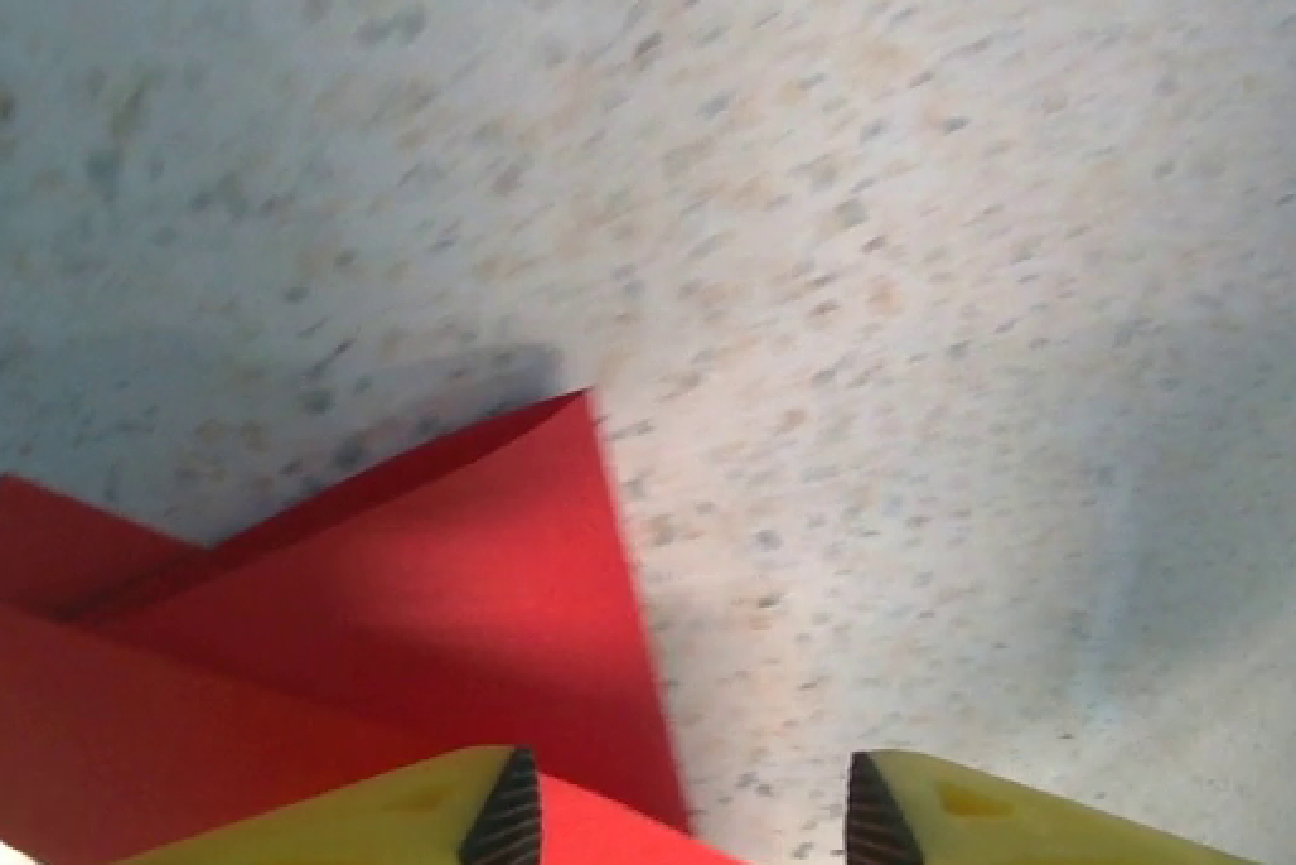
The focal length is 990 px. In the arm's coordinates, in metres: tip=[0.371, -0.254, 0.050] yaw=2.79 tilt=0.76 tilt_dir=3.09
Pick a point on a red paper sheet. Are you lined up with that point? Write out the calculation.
Red paper sheet: pixel (86, 750)
Where the gripper would land if lowered straight down: (501, 663)
Error right in the image ≈ -0.043 m
Error up in the image ≈ 0.007 m (as if seen from straight overhead; perspective puts the point's pixel below the landing spot)
Image right, in the arm's axes = (cos(yaw), sin(yaw)) = (cos(2.79), sin(2.79)) = (-0.939, 0.344)
Image up, in the arm's axes = (-sin(yaw), cos(yaw)) = (-0.344, -0.939)
Move = error right * image right + error up * image up = -0.043 * (-0.939, 0.344) + 0.007 * (-0.344, -0.939) = (0.038, -0.021) m
New position = tip + move = (0.371, -0.254) + (0.038, -0.021) = (0.409, -0.275) m
Distance to move = sqrt(0.038^2 + (-0.021)^2) = 0.043 m
Lined up (within 0.02 m)? 0.043 >= 0.02, so no
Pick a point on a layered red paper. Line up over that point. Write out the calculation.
Layered red paper: pixel (439, 606)
Where the gripper would land if lowered straight down: (501, 663)
Error right in the image ≈ -0.007 m
Error up in the image ≈ 0.010 m
Image right, in the arm's axes = (cos(yaw), sin(yaw)) = (cos(2.79), sin(2.79)) = (-0.939, 0.344)
Image up, in the arm's axes = (-sin(yaw), cos(yaw)) = (-0.344, -0.939)
Move = error right * image right + error up * image up = -0.007 * (-0.939, 0.344) + 0.010 * (-0.344, -0.939) = (0.003, -0.012) m
New position = tip + move = (0.371, -0.254) + (0.003, -0.012) = (0.374, -0.266) m
Distance to move = sqrt(0.003^2 + (-0.012)^2) = 0.012 m
Already lined up (within 0.02 m)? 0.012 < 0.02, so yes
